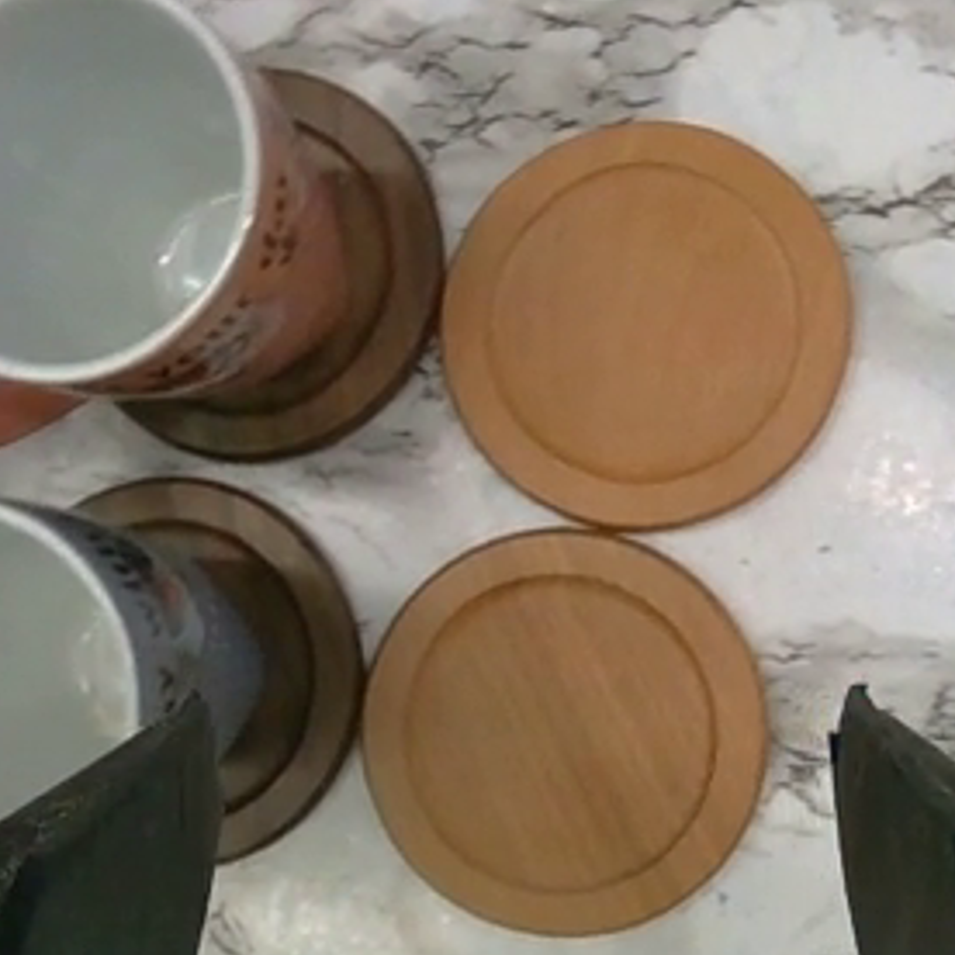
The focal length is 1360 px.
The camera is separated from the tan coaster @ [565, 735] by 11.8 in.
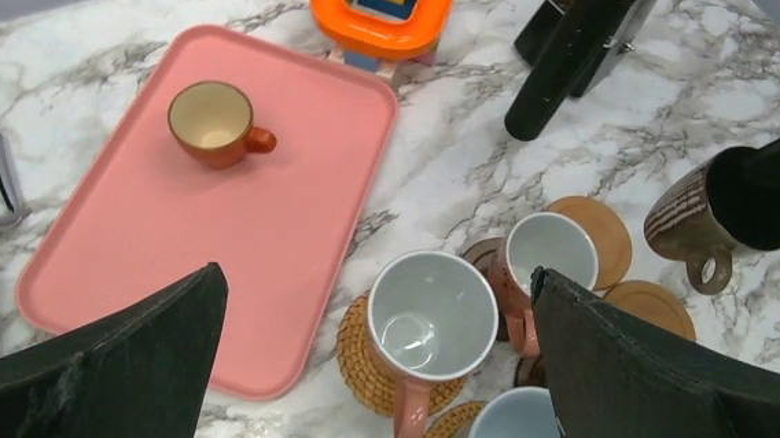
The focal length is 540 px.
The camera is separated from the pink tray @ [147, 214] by 17.2 in.
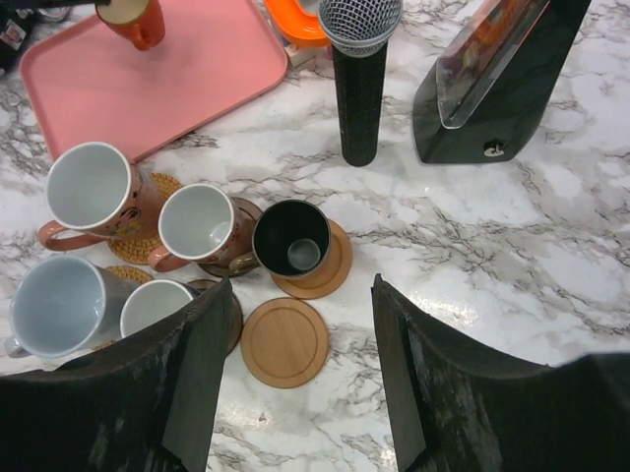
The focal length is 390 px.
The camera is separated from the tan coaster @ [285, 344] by 15.4 in.
